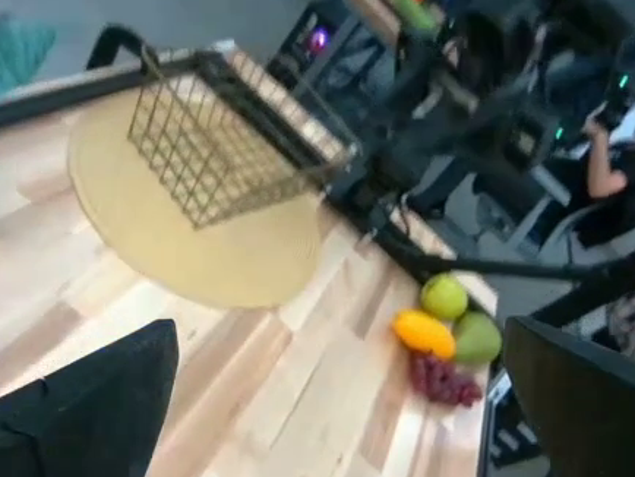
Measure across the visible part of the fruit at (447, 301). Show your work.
Actual size: about 7.6 cm
Endpoints: (427, 281), (462, 315)
Size in pixels = sqrt((462 - 427)^2 + (315 - 281)^2) = 49 px
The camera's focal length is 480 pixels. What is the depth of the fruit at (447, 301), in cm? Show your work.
Depth = focal length * actual size / size in pixels = 480 * 7.6 / 49 = 74.4 cm
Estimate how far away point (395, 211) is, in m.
0.92
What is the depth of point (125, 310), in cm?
48.1
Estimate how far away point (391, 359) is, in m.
0.68
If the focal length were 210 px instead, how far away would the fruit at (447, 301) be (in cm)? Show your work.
Depth = focal length * actual size / size in pixels = 210 * 7.6 / 49 = 32.6 cm
